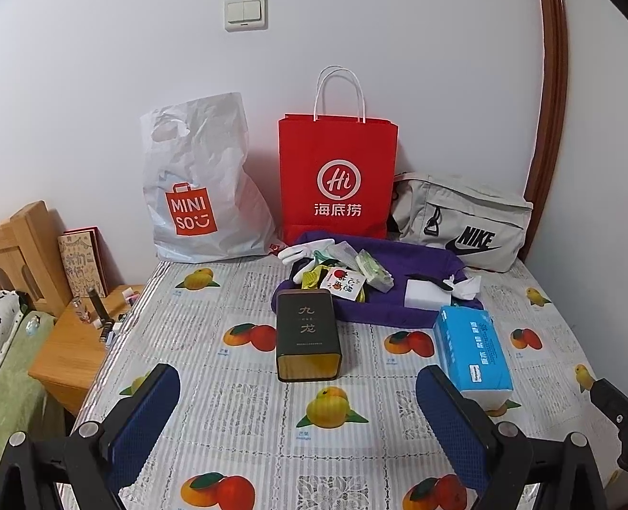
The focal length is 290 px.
the tabletop near 254,430 z distance from camera: 299 mm
deeper of the spot at pixel 444,191 and the dark tin near 307,334: the spot at pixel 444,191
the spot at pixel 332,384 camera depth: 365 mm
